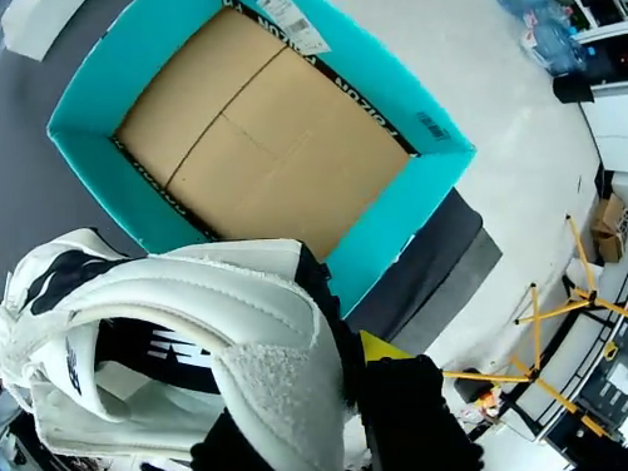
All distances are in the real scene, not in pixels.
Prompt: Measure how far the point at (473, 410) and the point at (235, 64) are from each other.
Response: 1.987 m

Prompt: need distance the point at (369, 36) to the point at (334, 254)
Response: 0.276 m

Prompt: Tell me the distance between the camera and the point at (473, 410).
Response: 1.191 m

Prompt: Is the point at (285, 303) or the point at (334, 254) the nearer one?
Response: the point at (285, 303)

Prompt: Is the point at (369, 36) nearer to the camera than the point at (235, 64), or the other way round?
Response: the point at (369, 36)

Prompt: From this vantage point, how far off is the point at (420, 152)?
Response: 0.322 m

